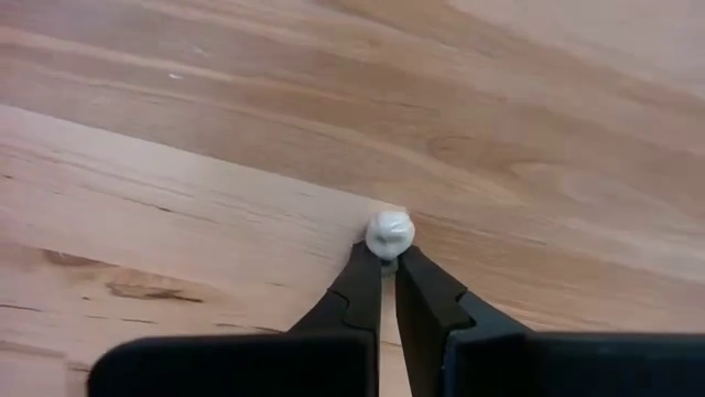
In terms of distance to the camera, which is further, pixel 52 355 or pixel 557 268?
pixel 52 355

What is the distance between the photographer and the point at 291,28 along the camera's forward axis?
0.085 metres

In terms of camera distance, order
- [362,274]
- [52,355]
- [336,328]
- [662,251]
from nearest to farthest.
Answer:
[336,328], [362,274], [662,251], [52,355]

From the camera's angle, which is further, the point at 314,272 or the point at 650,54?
the point at 314,272

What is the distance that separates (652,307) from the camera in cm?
11.4

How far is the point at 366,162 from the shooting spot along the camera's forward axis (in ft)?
0.321

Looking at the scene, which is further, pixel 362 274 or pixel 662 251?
pixel 662 251

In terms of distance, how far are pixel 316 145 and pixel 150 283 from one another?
0.244 feet

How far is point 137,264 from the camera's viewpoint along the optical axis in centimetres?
11.4

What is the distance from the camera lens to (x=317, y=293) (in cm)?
11.6

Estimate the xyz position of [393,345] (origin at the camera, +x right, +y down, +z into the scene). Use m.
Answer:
(0.012, 0.051, 0.122)

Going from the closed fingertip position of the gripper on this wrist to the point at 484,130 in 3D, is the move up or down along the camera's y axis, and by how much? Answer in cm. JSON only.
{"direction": "up", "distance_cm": 3.6}

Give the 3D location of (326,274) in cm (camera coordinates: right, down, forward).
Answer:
(-1.0, 2.4, 11.3)

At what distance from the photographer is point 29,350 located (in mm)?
130

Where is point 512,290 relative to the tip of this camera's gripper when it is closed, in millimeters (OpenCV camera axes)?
(38, 11, 4)

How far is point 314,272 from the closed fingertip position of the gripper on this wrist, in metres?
0.026

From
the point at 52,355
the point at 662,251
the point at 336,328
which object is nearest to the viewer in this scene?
the point at 336,328

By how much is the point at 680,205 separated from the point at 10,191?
19.4 cm

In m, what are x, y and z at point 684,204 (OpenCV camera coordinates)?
(0.092, 0.002, 0.100)

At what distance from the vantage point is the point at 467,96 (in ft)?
0.295

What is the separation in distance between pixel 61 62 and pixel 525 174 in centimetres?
12.5

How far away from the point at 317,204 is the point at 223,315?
54 millimetres

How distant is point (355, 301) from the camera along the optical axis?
0.069 metres

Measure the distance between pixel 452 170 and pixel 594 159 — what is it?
0.125 feet

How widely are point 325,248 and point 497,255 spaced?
0.052 metres

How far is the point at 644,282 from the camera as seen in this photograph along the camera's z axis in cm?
11.0

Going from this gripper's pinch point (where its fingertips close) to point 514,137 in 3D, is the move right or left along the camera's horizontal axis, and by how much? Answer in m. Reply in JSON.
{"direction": "right", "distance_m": 0.030}
